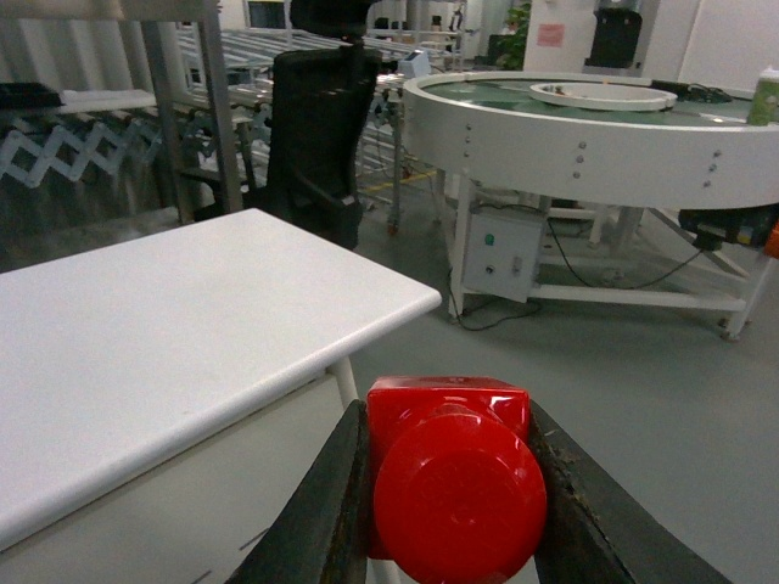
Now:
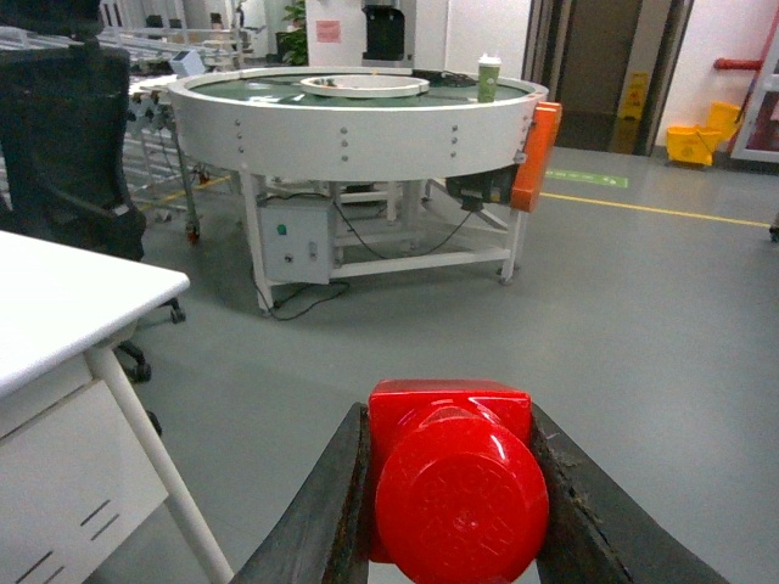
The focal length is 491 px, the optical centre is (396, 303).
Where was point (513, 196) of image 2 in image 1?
[769, 240]
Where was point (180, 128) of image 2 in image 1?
[408, 126]
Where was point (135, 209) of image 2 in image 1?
[358, 201]
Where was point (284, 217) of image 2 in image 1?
[494, 227]
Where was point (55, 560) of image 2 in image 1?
hidden
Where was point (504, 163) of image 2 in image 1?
[769, 201]
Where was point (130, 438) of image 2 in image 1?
hidden
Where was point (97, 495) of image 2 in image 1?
hidden
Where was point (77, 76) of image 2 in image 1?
[339, 74]
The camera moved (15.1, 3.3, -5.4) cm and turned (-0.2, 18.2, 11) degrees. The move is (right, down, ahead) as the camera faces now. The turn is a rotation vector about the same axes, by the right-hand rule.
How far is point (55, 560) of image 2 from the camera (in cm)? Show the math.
Same point in image 1: hidden, so can't triangulate
Estimated depth ≈ 73.3 cm
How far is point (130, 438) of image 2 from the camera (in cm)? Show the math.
Same point in image 1: hidden, so can't triangulate
Estimated depth ≈ 82.0 cm
